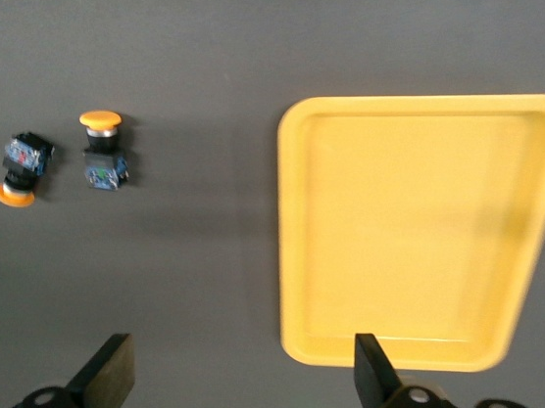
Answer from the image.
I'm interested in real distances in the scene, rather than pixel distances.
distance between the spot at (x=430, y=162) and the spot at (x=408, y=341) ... 240 millimetres
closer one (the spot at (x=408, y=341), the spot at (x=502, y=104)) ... The spot at (x=502, y=104)
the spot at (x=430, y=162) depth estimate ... 393 millimetres
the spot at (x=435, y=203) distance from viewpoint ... 411 millimetres
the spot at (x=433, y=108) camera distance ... 348 millimetres
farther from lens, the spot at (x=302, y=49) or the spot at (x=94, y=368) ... The spot at (x=302, y=49)
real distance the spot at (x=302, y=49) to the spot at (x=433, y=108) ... 132 millimetres
